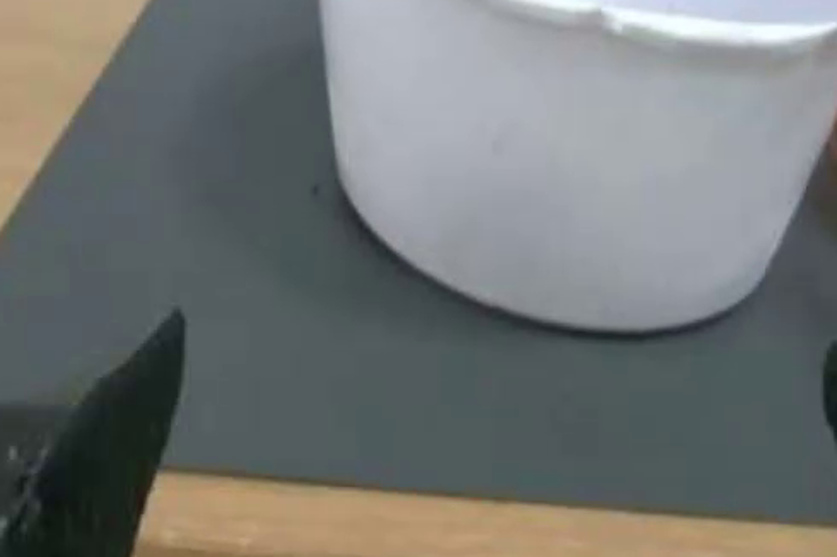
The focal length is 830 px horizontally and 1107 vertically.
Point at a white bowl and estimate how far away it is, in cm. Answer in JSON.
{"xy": [591, 91], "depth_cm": 24.3}
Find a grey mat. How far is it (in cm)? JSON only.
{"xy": [180, 262], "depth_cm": 29.6}
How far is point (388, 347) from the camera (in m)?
0.277
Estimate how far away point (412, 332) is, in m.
0.284
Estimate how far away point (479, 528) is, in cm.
23.0
